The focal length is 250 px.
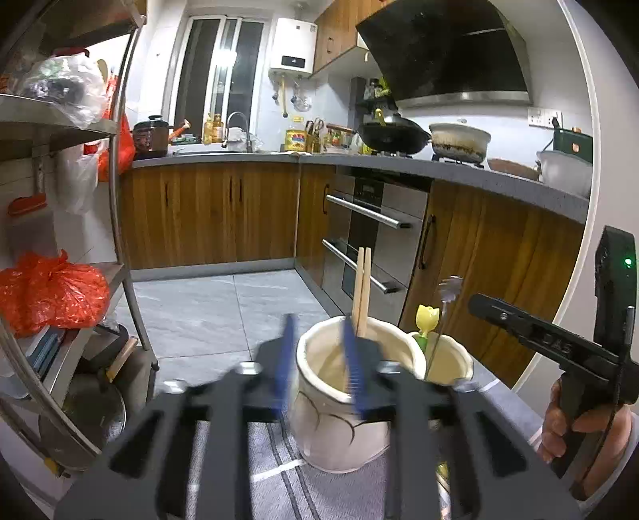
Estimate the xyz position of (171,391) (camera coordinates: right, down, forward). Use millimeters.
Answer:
(-49, 43, 64)

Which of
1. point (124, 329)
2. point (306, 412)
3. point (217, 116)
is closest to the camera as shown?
point (306, 412)

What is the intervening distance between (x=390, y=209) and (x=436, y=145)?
32.4 centimetres

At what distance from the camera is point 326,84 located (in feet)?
5.154

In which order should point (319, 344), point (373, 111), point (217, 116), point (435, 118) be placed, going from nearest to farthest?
point (319, 344)
point (435, 118)
point (373, 111)
point (217, 116)

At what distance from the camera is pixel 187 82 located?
145.2 cm

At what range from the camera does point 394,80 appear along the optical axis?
110.4cm

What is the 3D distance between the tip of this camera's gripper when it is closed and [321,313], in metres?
1.195

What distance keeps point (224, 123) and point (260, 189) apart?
2.761ft

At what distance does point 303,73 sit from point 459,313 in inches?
79.07

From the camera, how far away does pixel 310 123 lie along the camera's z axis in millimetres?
1715

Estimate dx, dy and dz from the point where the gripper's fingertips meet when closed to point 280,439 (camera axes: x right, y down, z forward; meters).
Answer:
(-0.035, 0.138, 0.064)

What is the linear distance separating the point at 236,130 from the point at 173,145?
533 millimetres

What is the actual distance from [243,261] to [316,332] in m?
1.499

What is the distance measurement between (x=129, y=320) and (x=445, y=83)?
201.7cm

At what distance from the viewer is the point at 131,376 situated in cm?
58.6

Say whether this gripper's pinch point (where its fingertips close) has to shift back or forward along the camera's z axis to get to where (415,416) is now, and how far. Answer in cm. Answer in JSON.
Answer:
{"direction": "back", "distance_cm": 7.3}

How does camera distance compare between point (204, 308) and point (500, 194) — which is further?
point (204, 308)

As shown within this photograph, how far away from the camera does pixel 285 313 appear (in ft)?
4.173

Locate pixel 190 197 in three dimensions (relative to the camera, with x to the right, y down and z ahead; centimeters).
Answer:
(-74.6, -38.2, 128.8)

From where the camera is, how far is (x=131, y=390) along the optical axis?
21.11 inches

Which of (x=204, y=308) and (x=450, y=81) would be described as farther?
(x=204, y=308)

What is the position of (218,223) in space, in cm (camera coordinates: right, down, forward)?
(-60.4, -23.9, 141.8)

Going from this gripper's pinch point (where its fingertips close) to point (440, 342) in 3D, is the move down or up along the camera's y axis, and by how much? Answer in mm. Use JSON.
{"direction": "down", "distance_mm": 46}

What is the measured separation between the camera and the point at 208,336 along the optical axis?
3.360 feet

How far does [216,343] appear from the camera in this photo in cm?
99.2

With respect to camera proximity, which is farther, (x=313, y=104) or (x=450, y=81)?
(x=313, y=104)
